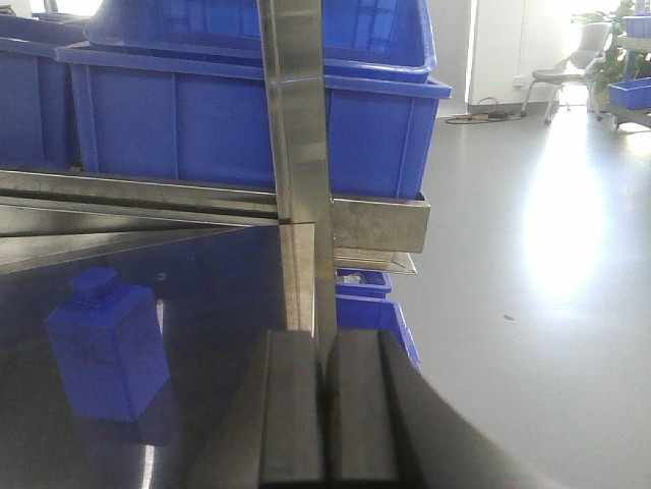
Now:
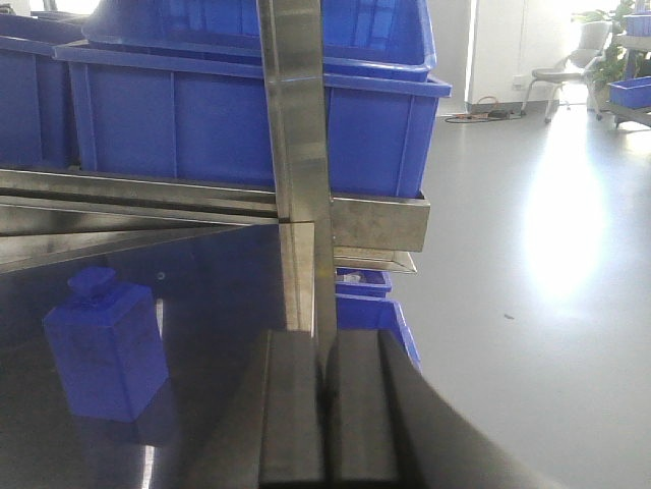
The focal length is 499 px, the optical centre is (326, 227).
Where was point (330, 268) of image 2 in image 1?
[330, 269]
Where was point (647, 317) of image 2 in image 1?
[647, 318]
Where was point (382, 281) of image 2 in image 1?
[383, 282]
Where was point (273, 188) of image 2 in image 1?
[273, 189]
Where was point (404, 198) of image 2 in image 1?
[404, 199]
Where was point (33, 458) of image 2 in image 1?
[34, 458]
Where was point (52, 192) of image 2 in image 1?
[53, 192]
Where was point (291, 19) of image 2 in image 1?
[292, 21]
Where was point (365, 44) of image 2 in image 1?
[365, 45]
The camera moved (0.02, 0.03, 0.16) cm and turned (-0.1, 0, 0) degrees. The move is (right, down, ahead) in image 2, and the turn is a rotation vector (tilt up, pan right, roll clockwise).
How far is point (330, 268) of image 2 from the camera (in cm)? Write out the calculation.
Same point in image 1: (330, 269)
Lens distortion: small
Without the rotation = (330, 269) rotated by (0.1, 0, 0) degrees = (330, 268)
Shift in x = 330 - 330 = 0 px, too small to triangulate
Depth ≈ 59.2 cm
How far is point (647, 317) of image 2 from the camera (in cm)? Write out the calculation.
Same point in image 1: (647, 318)
Lens distortion: small
Without the rotation = (647, 318) rotated by (0.1, 0, 0) degrees = (647, 317)
Shift in x = 647 - 647 = 0 px, too small to triangulate
Depth ≈ 173.6 cm
